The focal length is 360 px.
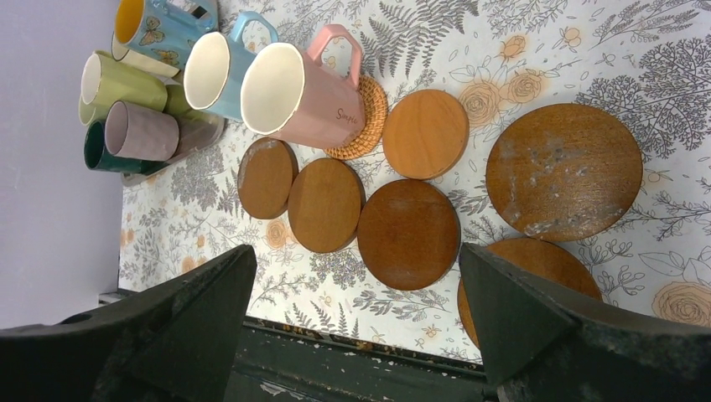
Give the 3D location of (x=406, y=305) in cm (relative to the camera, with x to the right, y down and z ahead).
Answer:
(4.7, 10.0, 36.3)

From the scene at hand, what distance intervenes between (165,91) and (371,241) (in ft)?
1.68

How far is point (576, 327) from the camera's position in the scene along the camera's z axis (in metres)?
0.07

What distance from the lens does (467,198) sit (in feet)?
1.10

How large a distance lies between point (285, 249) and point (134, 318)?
0.39 m

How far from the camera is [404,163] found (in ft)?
1.20

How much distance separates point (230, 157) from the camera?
542 mm

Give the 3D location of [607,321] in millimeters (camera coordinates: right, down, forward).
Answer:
(47, 22, 69)

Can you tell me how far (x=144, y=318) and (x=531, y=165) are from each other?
0.956 feet

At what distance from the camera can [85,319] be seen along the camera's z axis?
74 mm

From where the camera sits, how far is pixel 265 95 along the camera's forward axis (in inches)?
13.55

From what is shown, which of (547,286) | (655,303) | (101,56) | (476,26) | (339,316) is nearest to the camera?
(547,286)

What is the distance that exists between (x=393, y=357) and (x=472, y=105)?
0.26 m

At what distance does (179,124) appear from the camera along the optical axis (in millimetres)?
628

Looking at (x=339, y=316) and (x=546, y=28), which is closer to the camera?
(x=546, y=28)

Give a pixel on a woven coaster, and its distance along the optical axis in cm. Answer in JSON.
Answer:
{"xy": [370, 110], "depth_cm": 39.4}

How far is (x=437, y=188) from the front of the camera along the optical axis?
0.35m

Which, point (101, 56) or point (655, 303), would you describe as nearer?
point (655, 303)
